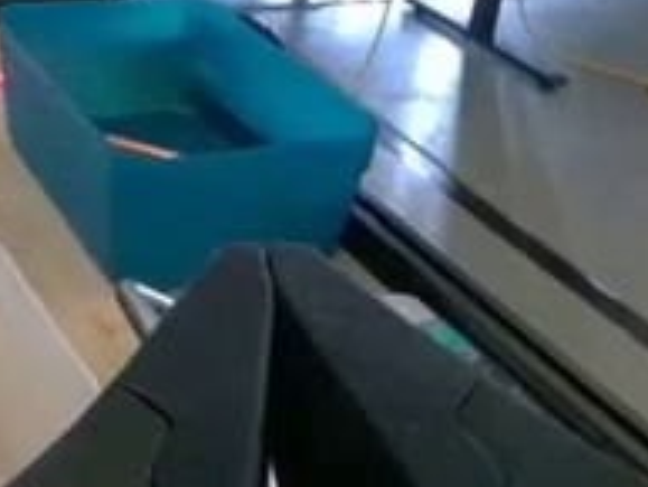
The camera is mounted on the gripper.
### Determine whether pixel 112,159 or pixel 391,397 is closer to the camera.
pixel 391,397

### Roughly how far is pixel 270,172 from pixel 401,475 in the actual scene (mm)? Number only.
396

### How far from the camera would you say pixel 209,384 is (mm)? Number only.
75

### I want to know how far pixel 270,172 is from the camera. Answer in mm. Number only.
459

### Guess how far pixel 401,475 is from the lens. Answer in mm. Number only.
66

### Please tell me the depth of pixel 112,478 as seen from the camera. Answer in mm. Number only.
62

